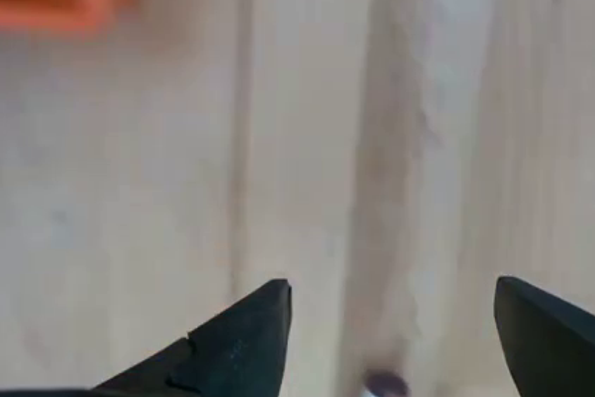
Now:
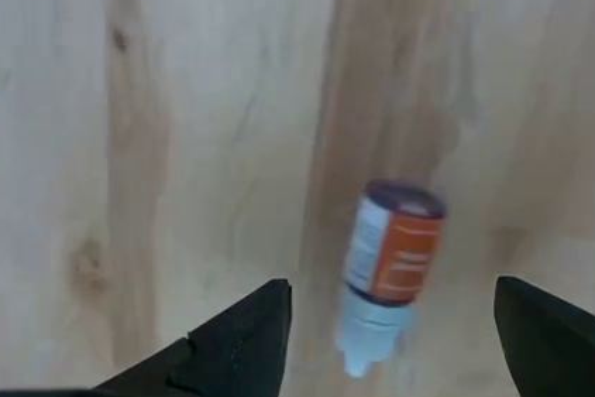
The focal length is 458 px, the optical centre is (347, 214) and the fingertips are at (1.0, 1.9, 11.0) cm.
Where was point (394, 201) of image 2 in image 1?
[382, 393]
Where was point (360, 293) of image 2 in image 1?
out of view
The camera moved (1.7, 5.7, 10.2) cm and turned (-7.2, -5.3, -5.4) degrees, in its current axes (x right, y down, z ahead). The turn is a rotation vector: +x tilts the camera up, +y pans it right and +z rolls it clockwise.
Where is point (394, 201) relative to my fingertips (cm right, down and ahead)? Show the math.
Match in image 1: (382, 393)
Lens distortion: small
Without the rotation = (382, 393) rotated by (7.2, 5.3, 5.4) degrees = (409, 335)
Shift in y = 335 − 201 = 134 px
Pixels from centre = 335 − 214 = 121 px
Depth = (focal length × move down − pixels from centre × move ahead) / shift = (458 × 5.7 − 121 × 10.2) / 134 = (2610.6 − 1234.2) / 134 = 1376.4 / 134 = 10.3 cm
Right of the camera = (x − centre x) × depth / focal length = (394 − 347) × 10.3 / 458 = 1.1 cm
Down from the camera = (y − centre y) × depth / focal length = (201 − 214) × 10.3 / 458 = -0.3 cm
From the fingertips = (right, down, depth) − fingertips = (1.1, -0.3, 10.3) − (1.0, 1.9, 11.0) = (0.1, -2.2, -0.7) cm
Between the fingers? no
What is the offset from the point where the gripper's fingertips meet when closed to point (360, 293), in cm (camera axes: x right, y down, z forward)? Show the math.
Match in image 1: out of view, so can't triangulate
Depth by eye ≈ 10.1 cm
Right of the camera = (x − centre x) × depth / focal length = (360 − 347) × 10.1 / 458 = 0.3 cm
Down from the camera = (y − centre y) × depth / focal length = (293 − 214) × 10.1 / 458 = 1.7 cm
From the fingertips = (right, down, depth) − fingertips = (0.3, 1.7, 10.1) − (1.0, 1.9, 11.0) = (-0.7, -0.2, -0.9) cm
Between the fingers? yes
